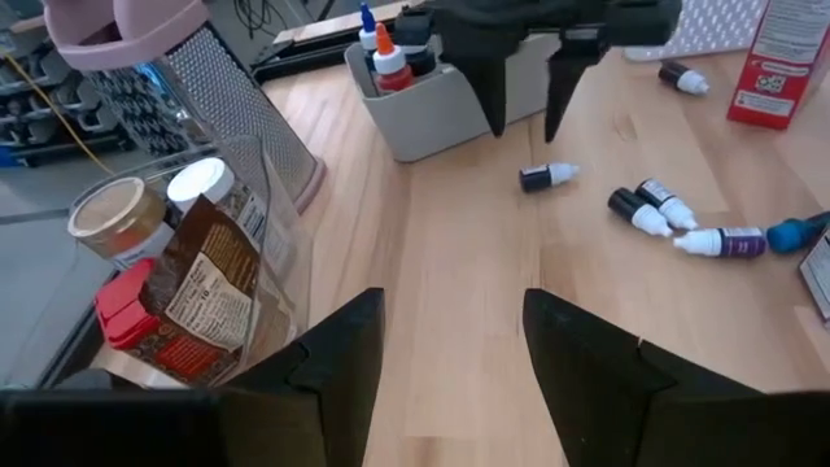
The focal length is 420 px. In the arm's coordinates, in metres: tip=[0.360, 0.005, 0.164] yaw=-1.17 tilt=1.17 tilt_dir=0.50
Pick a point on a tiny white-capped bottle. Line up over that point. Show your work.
Tiny white-capped bottle: at (652, 192)
Going straight down, the gripper lands: below the image
Error right in the image ~ 0.128 m
Error up in the image ~ 0.169 m
Image right, in the arm's axes = (cos(yaw), sin(yaw)) = (cos(-1.17), sin(-1.17)) = (0.390, -0.921)
Image up, in the arm's axes = (-sin(yaw), cos(yaw)) = (0.921, 0.390)
Move = error right * image right + error up * image up = 0.128 * (0.390, -0.921) + 0.169 * (0.921, 0.390) = (0.206, -0.052) m
Goal = tip + move = (0.360, 0.005) + (0.206, -0.052) = (0.566, -0.047) m
Distance to move = sqrt(0.206**2 + (-0.052)**2) = 0.212 m
Lined up before the move (within 0.02 m)? 0.212 >= 0.02, so no
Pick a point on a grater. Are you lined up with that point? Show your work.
Grater: at (186, 99)
Going straight down, the gripper lands: below the image
Error right in the image ~ -0.196 m
Error up in the image ~ 0.238 m
Image right, in the arm's axes = (cos(yaw), sin(yaw)) = (cos(-1.17), sin(-1.17)) = (0.390, -0.921)
Image up, in the arm's axes = (-sin(yaw), cos(yaw)) = (0.921, 0.390)
Move = error right * image right + error up * image up = -0.196 * (0.390, -0.921) + 0.238 * (0.921, 0.390) = (0.143, 0.273) m
Goal = tip + move = (0.360, 0.005) + (0.143, 0.273) = (0.503, 0.278) m
Distance to move = sqrt(0.143**2 + 0.273**2) = 0.308 m
Lined up (within 0.02 m)? 0.308 >= 0.02, so no
